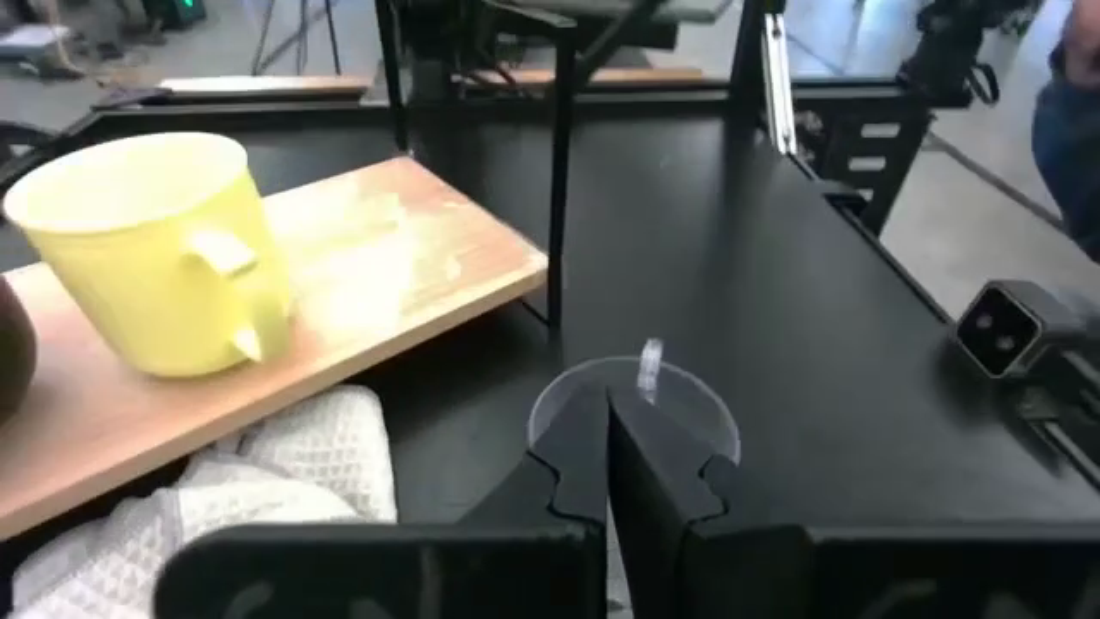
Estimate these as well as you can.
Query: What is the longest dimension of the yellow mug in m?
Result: 0.116
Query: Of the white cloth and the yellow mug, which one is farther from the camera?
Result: white cloth
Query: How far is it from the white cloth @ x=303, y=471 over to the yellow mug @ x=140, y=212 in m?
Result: 0.132
